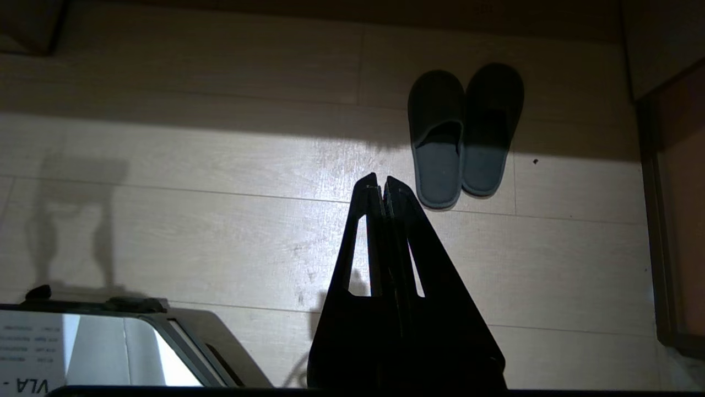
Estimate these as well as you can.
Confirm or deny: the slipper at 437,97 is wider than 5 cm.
Yep
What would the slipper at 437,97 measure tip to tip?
27.0 cm
